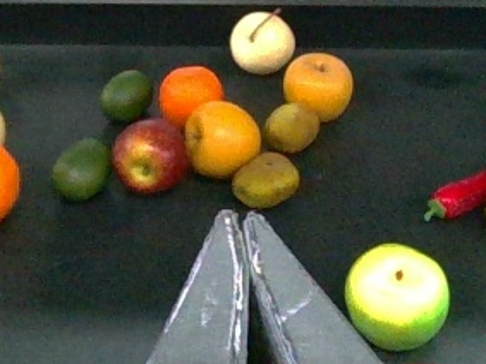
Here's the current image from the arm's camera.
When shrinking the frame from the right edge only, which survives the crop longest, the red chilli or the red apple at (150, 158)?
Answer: The red apple.
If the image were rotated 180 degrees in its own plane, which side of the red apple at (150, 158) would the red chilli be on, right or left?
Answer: Left.
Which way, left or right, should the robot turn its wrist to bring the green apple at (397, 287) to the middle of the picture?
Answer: Right.
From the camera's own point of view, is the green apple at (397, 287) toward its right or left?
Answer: Right.
